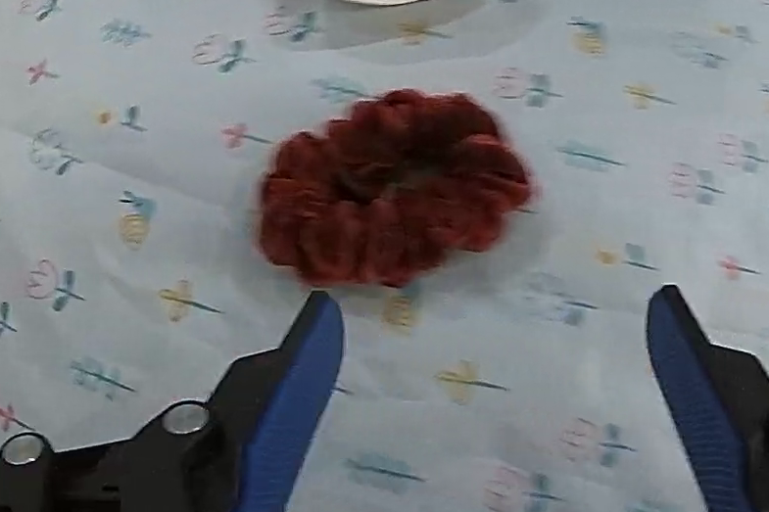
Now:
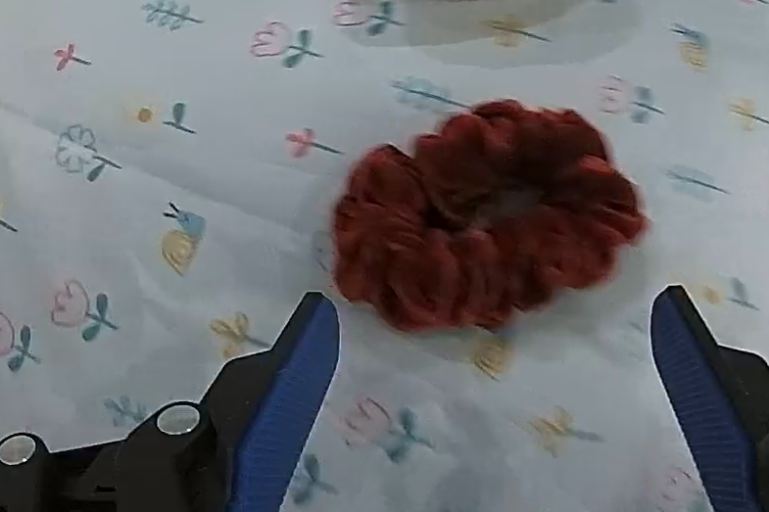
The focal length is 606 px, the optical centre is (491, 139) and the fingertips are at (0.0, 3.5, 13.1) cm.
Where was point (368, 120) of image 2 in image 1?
[292, 114]
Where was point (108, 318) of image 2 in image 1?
[74, 291]
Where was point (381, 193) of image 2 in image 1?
[296, 170]
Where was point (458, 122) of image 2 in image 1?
[360, 107]
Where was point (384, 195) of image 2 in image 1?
[298, 172]
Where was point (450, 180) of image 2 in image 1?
[354, 157]
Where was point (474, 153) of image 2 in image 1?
[372, 132]
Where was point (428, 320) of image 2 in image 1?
[334, 275]
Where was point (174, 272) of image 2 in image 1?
[130, 249]
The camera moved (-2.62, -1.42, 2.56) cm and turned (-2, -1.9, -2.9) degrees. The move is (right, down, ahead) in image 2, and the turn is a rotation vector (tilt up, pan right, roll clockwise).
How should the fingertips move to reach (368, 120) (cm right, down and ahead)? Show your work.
In image 1: (292, 114)
Lens distortion: too large to triangulate
Estimated depth ≈ 19.1 cm
Right of the camera = (x - centre x) · depth / focal length = (368 - 491) · 19.1 / 606 = -3.9 cm
Down from the camera = (y - centre y) · depth / focal length = (120 - 139) · 19.1 / 606 = -0.6 cm
Offset = (right, down, depth) - fingertips = (-3.9, -0.6, 19.1) - (0.0, 3.5, 13.1) = (-3.9, -4.1, 6.0) cm
Between the fingers? no
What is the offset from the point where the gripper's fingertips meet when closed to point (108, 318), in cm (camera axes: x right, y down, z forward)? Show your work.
In image 1: (74, 291)
Lens distortion: large, but it has little effect on this depth
Corrected for the turn = (74, 291) rotated by (2, 1.9, 2.9) degrees = (100, 246)
Parallax in y = 246 - 318 = -72 px
Pixels from centre = 246 - 139 = 107 px
Depth = (focal length · move down - pixels from centre · move ahead) / parallax = (606 · (-1.42) - 107 · 2.56) / (-72) = (-860.52 - 273.92) / (-72) = -1134.44 / (-72) = 15.8 cm
Right of the camera ≈ -12.2 cm
Down from the camera ≈ 5.7 cm
Offset = (right, down, depth) - fingertips = (-12.2, 5.7, 15.8) - (0.0, 3.5, 13.1) = (-12.2, 2.2, 2.7) cm
Between the fingers? no
